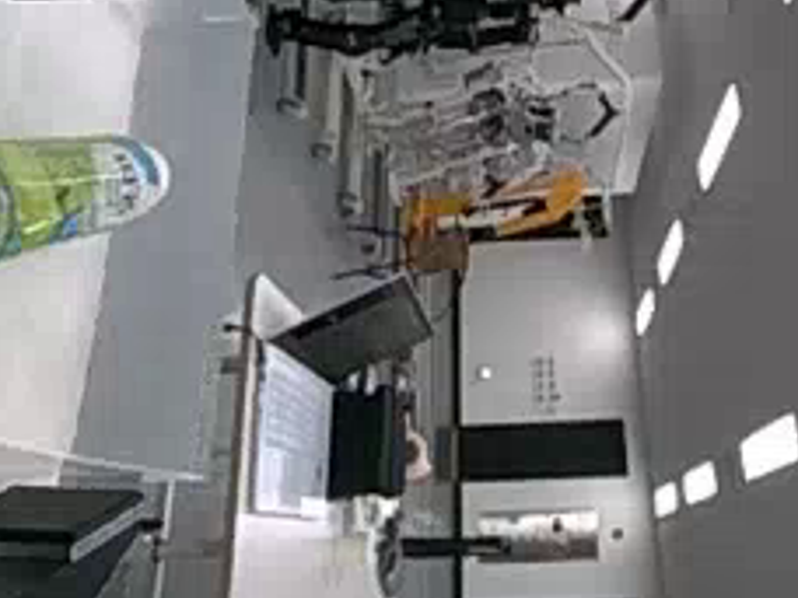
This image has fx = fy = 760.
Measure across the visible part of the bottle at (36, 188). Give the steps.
Real size ≈ 5.1 cm
Endpoints: (35, 142), (38, 247)
Apparent size = √((38 − 35)² + (247 − 142)²) = 105 px
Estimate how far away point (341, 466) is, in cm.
140.1
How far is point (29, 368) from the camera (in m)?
0.43
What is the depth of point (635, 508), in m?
7.93
